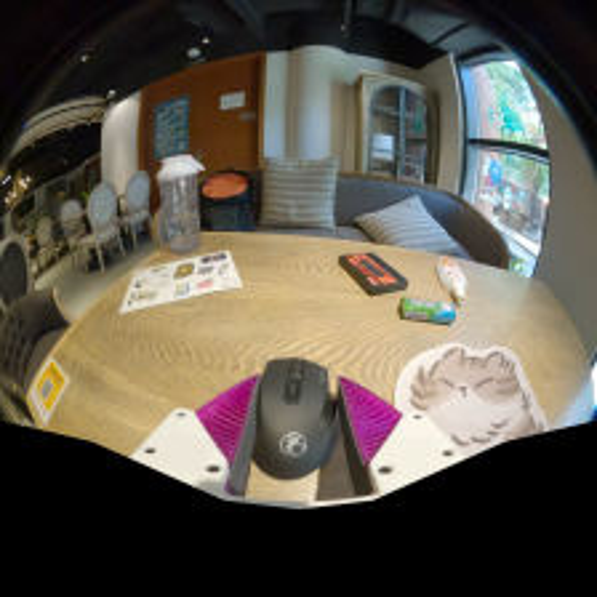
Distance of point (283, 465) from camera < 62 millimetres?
no
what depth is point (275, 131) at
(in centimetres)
215.3
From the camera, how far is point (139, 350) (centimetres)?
24.5
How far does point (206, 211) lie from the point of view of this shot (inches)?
43.2
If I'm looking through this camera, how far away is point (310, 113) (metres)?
1.904
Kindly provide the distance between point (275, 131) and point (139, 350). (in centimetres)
273.1
